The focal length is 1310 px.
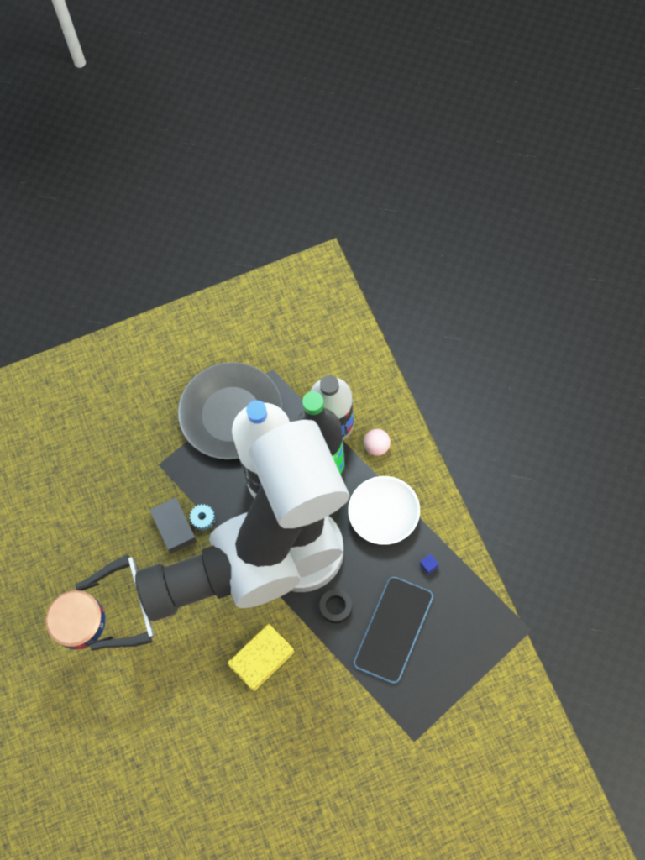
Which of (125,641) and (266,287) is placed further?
(266,287)

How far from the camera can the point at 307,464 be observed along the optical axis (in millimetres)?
1752

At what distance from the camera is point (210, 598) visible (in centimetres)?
211.3

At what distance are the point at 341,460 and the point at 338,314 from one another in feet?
1.04

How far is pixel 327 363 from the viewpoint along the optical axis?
225.5 centimetres

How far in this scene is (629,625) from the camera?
8.862 feet

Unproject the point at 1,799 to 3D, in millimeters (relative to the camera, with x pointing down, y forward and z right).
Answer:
(569, 2012, -494)

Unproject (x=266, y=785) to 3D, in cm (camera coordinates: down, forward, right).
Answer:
(54.4, 200.1, -8.5)

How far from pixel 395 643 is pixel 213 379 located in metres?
0.55

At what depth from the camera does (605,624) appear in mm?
2704

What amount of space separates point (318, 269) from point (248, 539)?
62.9cm

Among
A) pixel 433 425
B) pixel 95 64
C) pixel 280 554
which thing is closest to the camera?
pixel 280 554

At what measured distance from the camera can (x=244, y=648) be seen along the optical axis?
80.50 inches

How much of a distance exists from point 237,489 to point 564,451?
947 mm

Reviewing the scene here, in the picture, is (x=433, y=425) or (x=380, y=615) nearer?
(x=380, y=615)

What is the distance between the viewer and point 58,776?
6.630 feet

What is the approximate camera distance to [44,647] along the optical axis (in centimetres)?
209.6

